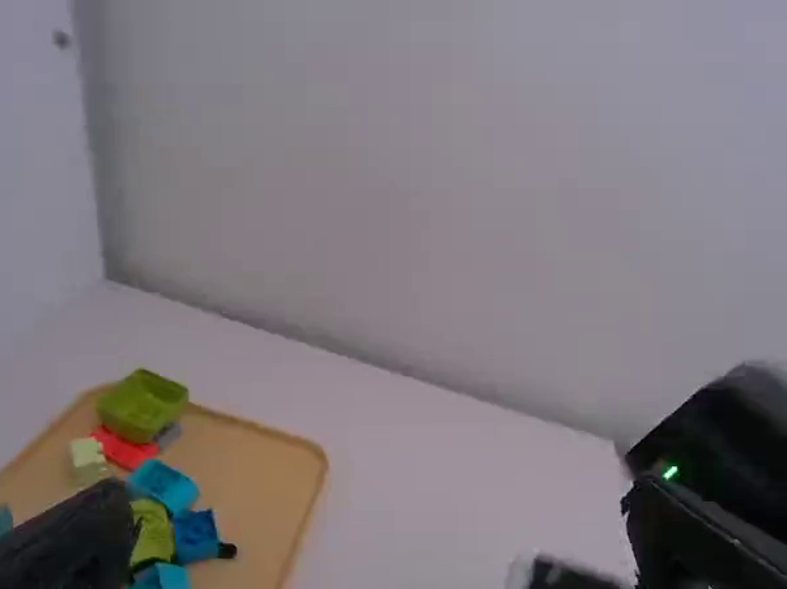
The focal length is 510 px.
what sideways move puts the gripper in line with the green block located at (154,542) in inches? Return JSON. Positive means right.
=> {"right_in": -7.0}
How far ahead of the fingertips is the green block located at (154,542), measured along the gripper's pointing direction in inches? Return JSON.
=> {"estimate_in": 8.3}
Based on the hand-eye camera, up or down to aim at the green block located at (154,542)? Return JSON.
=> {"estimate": "down"}
